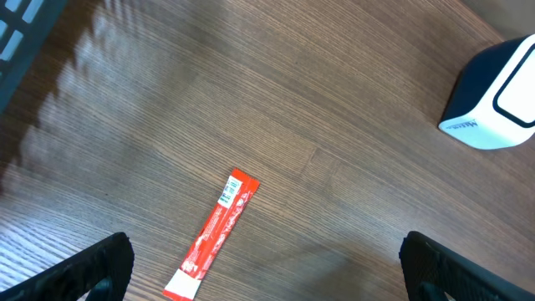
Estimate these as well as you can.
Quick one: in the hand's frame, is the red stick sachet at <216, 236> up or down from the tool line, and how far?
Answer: down 14.9 cm
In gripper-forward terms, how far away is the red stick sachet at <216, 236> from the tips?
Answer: 16.2 cm
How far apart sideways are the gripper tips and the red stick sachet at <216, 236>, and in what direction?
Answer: left 5.8 cm
